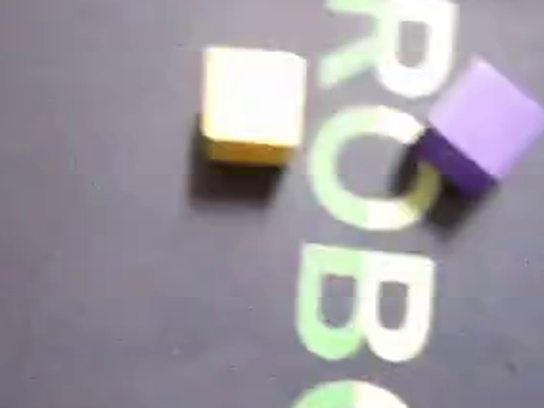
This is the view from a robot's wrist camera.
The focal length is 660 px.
To separate the purple block near [487, 121] from the plain yellow cube near [251, 119] by inserting the gripper between them, on which side of the plain yellow cube near [251, 119] does it enter in the image, right or left?

right

After turning the image 90 degrees counterclockwise, is the plain yellow cube near [251, 119] above or below the purple block near [487, 121]?

below

